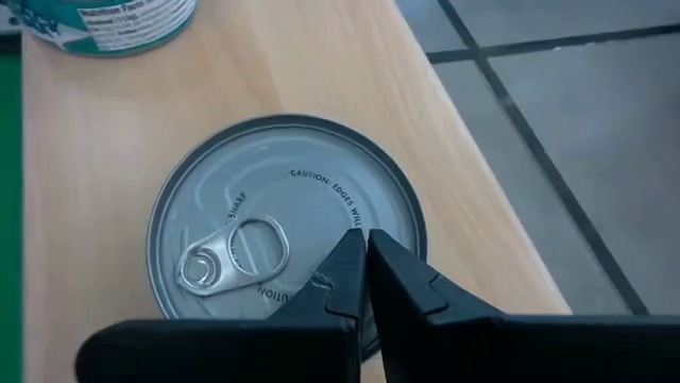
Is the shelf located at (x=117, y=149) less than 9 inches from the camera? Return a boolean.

True

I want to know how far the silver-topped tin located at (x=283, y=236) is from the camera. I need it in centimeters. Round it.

13 centimeters.

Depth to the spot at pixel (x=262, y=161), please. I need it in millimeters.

134 millimeters.

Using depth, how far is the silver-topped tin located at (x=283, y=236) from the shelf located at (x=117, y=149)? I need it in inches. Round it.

3 inches.

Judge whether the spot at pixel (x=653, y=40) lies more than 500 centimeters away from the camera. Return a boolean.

False

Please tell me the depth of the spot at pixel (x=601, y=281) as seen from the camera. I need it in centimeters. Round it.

125 centimeters.

